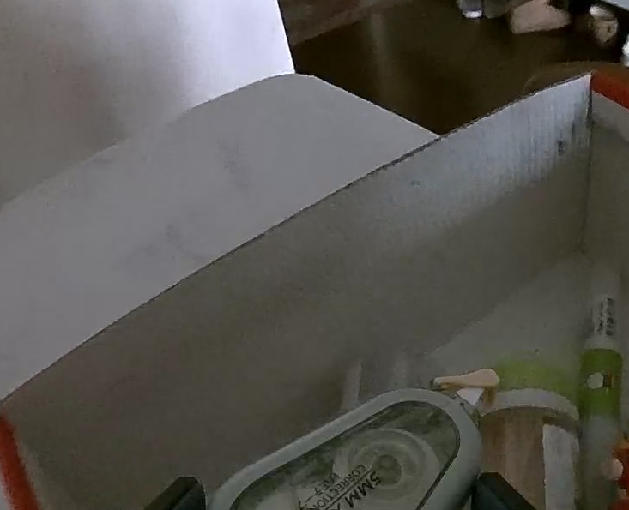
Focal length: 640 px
pixel of the box = column 260, row 297
viewer distance to the spot at column 62, row 292 (inches) = 14.7
